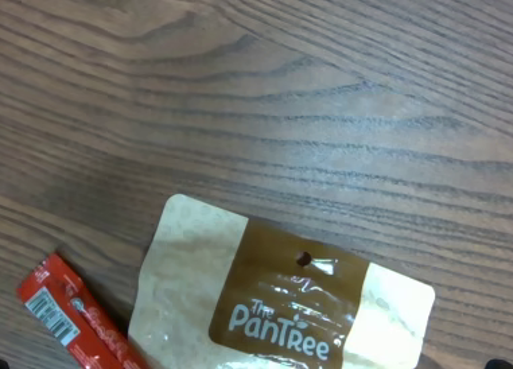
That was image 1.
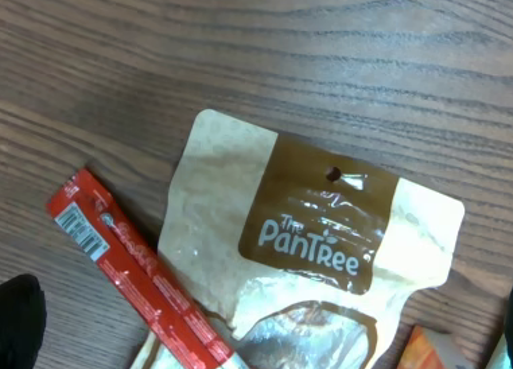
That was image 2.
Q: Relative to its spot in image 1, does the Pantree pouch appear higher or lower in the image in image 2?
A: higher
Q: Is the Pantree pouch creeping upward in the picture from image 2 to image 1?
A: no
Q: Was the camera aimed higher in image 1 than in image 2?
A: yes
